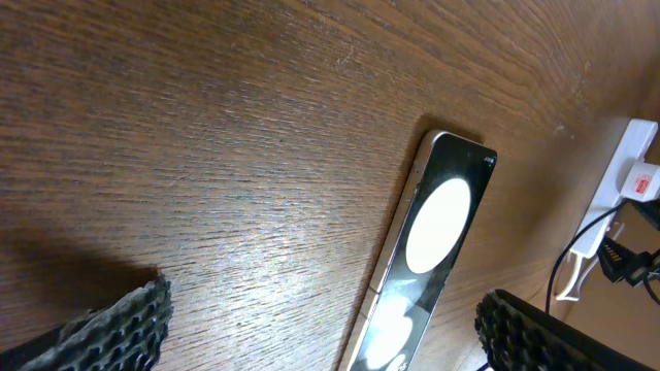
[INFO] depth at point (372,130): 13 cm
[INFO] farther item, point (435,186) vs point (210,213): Point (435,186)
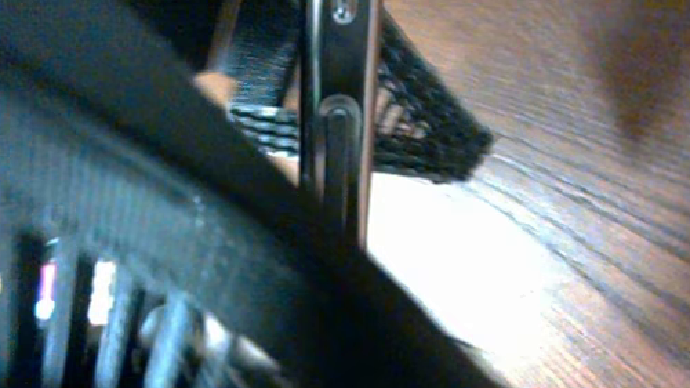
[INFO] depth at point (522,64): 14 cm
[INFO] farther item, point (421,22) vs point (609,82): Point (421,22)
